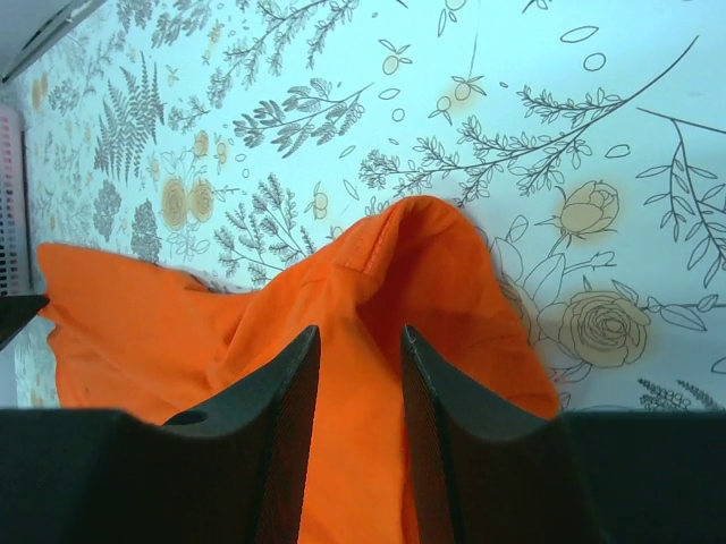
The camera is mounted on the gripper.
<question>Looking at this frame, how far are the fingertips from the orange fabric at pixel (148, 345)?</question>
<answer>28.7 cm away.</answer>
